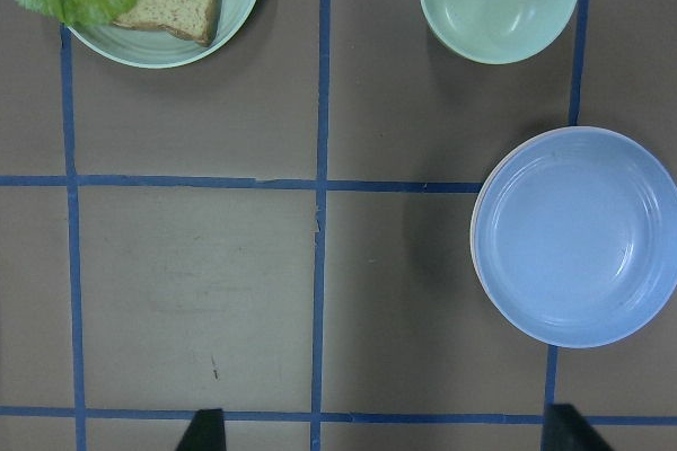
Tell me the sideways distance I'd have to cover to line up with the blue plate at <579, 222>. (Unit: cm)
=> Right 22.2 centimetres
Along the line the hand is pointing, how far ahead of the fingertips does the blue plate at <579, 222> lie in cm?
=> About 35.7 centimetres
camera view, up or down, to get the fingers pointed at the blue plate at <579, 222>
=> Up
